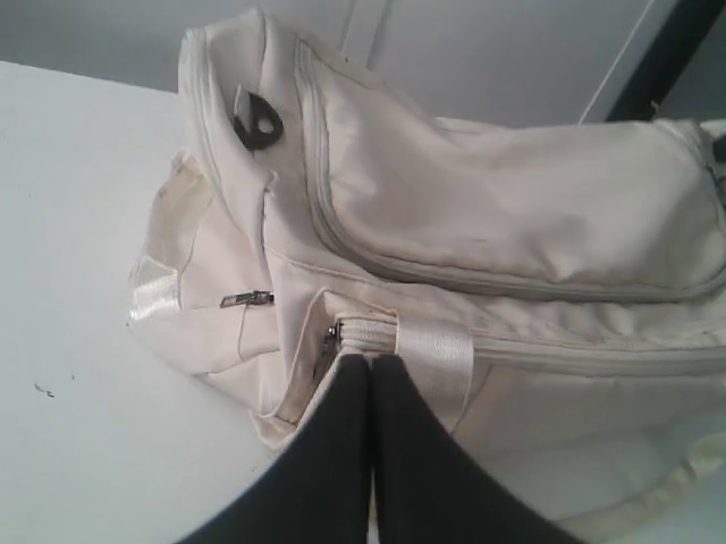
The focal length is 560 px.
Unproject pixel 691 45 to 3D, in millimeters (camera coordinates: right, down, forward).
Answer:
(653, -399, 1117)

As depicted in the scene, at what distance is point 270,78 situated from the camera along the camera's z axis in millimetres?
371

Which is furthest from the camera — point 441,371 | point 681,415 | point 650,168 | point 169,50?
point 169,50

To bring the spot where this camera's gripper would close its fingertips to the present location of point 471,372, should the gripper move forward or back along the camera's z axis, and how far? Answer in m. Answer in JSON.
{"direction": "forward", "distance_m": 0.133}

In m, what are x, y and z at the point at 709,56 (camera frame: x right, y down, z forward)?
(0.684, -0.376, 1.108)

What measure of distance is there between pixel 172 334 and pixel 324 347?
5.32 inches

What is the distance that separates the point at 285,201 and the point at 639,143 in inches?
13.07

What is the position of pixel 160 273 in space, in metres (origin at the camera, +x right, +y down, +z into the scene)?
(-0.136, 0.018, 0.379)

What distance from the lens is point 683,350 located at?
1.024 feet

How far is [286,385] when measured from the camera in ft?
0.928

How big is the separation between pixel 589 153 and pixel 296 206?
11.21 inches

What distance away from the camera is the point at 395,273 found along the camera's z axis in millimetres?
302

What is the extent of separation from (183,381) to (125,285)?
0.096 meters

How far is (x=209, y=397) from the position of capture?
0.351 meters

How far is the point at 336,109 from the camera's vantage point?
0.380m

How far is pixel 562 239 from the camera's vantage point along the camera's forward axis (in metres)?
0.368

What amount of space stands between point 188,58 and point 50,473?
0.239 m

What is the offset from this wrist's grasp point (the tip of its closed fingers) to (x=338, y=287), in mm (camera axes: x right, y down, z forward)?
(-12, -13, 141)

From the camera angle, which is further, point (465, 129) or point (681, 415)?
point (465, 129)

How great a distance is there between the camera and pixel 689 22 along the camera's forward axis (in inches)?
42.59

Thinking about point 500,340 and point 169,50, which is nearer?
point 500,340

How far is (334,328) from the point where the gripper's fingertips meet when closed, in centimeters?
14.2

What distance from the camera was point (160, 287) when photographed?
1.229 ft

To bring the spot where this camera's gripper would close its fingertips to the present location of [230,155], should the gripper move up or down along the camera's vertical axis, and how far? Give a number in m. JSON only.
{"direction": "up", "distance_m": 0.078}

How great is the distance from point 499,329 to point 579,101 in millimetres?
975

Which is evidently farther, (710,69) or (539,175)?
(710,69)

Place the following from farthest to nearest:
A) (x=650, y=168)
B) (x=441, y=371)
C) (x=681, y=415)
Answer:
(x=650, y=168) > (x=681, y=415) > (x=441, y=371)
